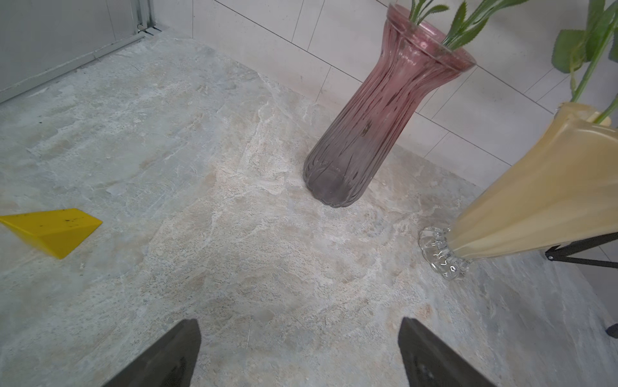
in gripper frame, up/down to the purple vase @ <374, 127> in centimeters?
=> Up 4.5 centimetres
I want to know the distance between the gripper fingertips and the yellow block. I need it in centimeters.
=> 21.0 centimetres
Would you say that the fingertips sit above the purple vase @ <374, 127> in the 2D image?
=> No
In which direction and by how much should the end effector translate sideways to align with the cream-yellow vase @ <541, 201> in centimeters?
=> Right 25.7 centimetres
